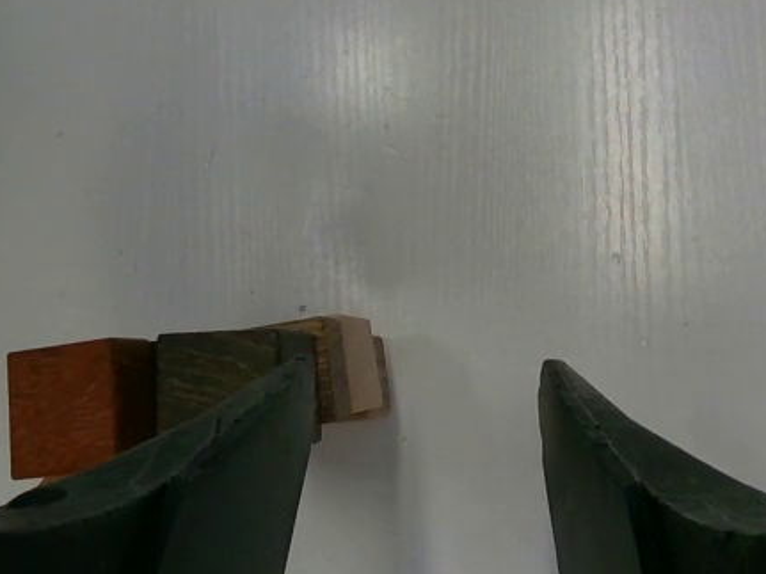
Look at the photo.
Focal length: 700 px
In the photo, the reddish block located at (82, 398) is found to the left of the gripper.
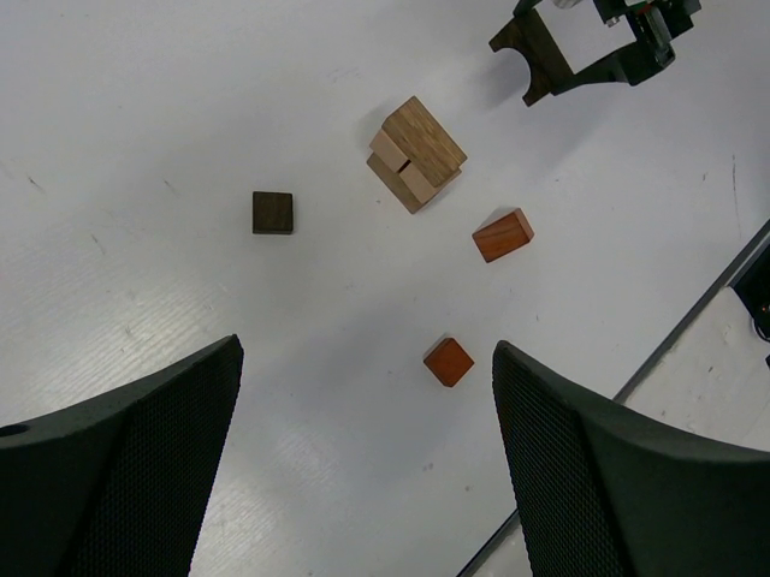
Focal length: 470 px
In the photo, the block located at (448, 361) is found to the right of the gripper.
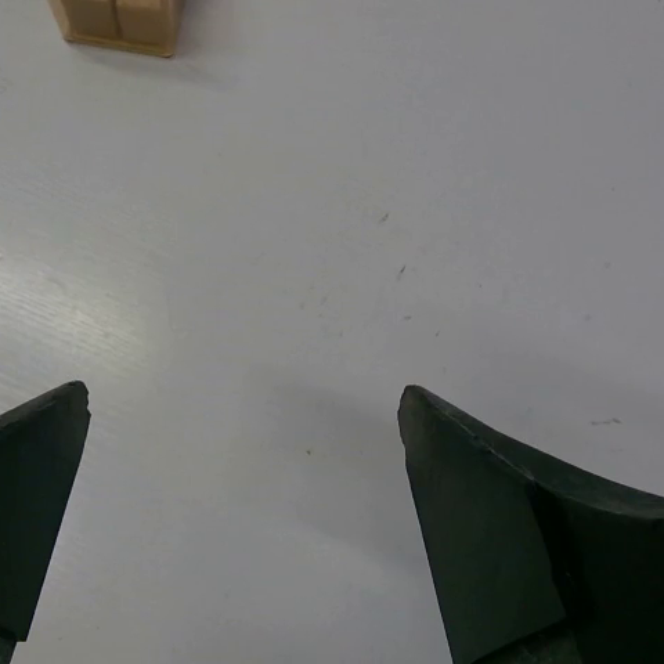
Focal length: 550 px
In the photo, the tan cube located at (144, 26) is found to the left of the gripper.
